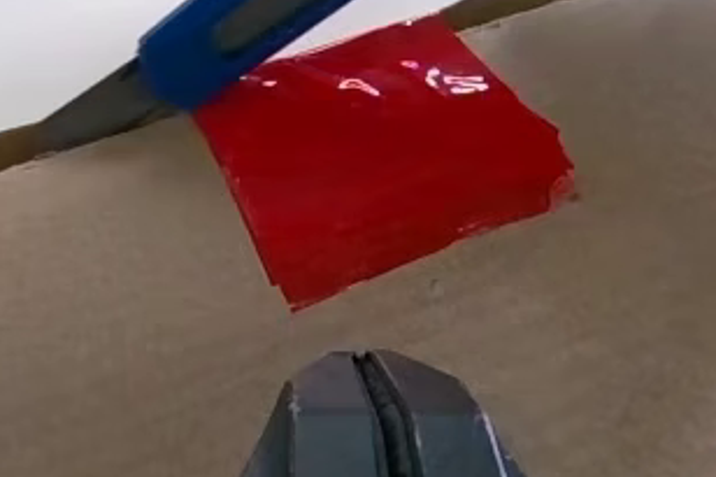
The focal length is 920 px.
**For the red tape @ (370,150), is its width over 0.08 m? Return a boolean.**
false

